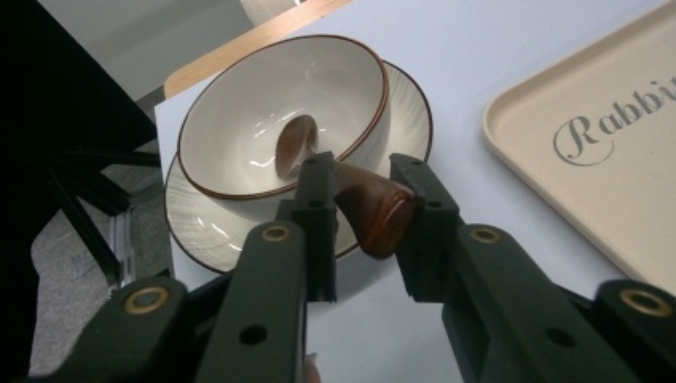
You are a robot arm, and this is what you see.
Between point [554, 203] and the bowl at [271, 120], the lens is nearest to point [554, 203].
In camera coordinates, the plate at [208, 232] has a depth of 209 millimetres.
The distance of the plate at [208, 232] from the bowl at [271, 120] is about 80 millimetres.
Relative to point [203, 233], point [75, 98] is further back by 829 millimetres.
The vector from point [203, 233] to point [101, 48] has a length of 1661 millimetres.
